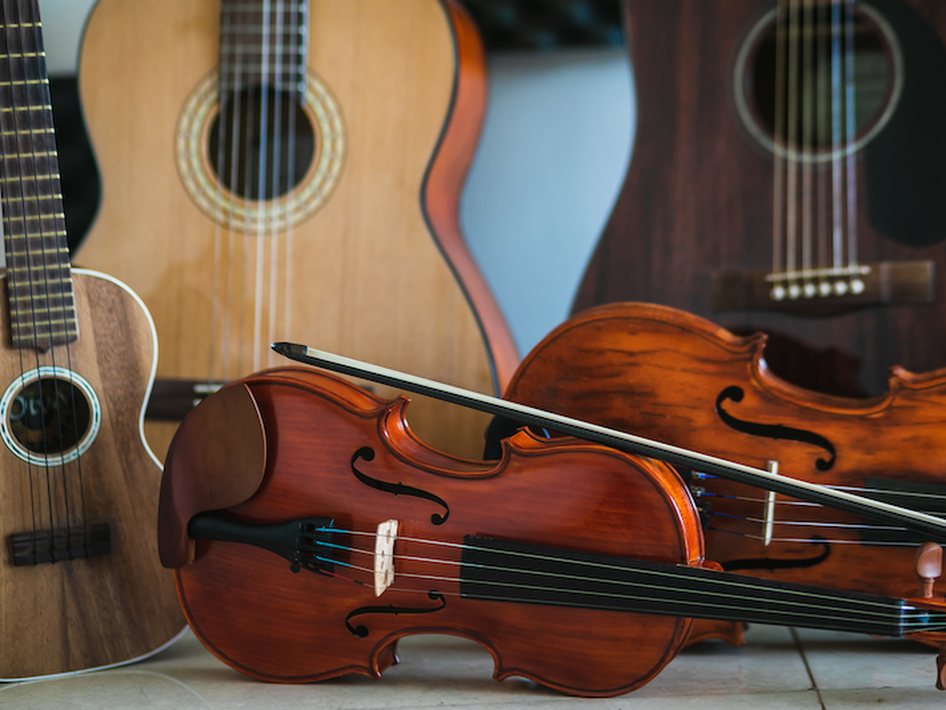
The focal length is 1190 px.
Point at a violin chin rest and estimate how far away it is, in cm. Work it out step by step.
Location: (209, 466)
Edges: (163, 565), (249, 389)
Span in the image = √((249 − 163)² + (565 − 389)²) = 196 px
Real span ≈ 12.8 cm
Depth = focal length × real span ÷ span in the image = 1190 × 12.8 ÷ 196 = 77.7 cm
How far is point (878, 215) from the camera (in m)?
0.990
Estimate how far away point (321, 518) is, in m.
0.762
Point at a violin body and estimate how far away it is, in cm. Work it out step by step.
Location: (456, 493)
Edges: (164, 501), (696, 561)
Span in the image = √((696 − 164)² + (561 − 501)²) = 535 px
Real span ≈ 34.2 cm
Depth = focal length × real span ÷ span in the image = 1190 × 34.2 ÷ 535 = 76.1 cm
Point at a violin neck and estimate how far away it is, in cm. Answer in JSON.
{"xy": [684, 592], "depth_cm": 70.0}
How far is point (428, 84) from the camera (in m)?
1.029
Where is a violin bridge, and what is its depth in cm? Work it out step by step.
Location: (769, 509)
Edges: (766, 545), (773, 461)
Span in the image = √((773 − 766)² + (545 − 461)²) = 84 px
Real span ≈ 5.7 cm
Depth = focal length × real span ÷ span in the image = 1190 × 5.7 ÷ 84 = 80.8 cm
